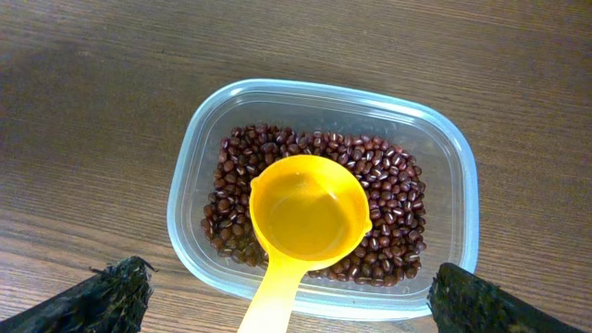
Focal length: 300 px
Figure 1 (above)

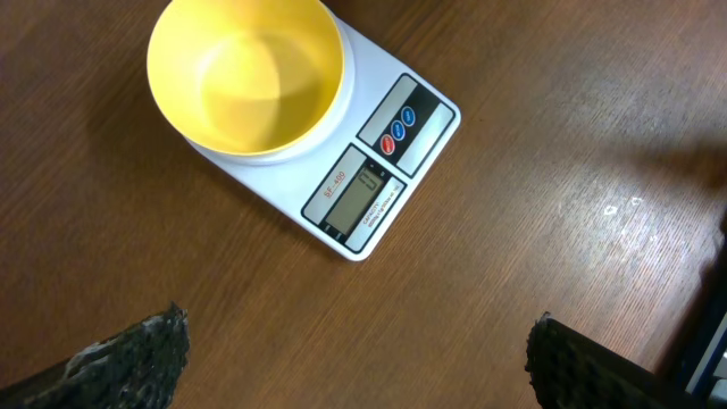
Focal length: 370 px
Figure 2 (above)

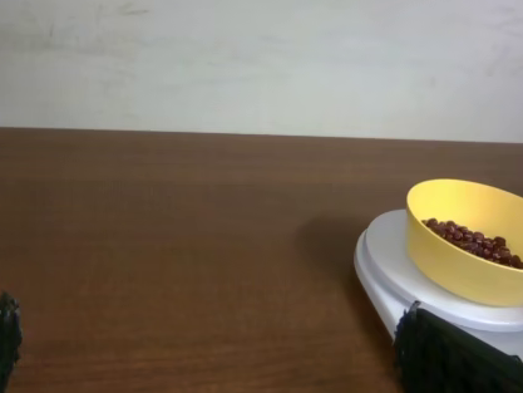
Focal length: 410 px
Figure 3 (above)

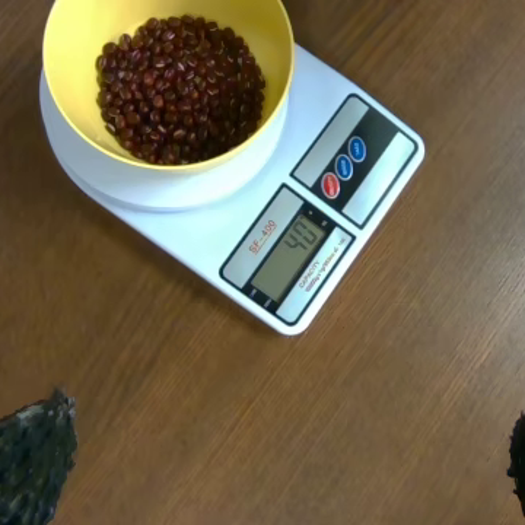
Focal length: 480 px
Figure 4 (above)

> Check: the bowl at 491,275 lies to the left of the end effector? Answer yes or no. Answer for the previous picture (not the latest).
No
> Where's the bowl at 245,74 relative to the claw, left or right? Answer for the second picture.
Relative to the end effector, the bowl at 245,74 falls on the left.
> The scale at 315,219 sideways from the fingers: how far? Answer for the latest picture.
For the fingers to line up with the scale at 315,219, the hand should shift 0.4 inches to the right.
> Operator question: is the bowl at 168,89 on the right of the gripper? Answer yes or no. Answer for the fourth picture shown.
No
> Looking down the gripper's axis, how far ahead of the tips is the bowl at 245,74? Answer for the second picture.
The gripper's remaining advance to be level with the bowl at 245,74 is 8.4 inches.
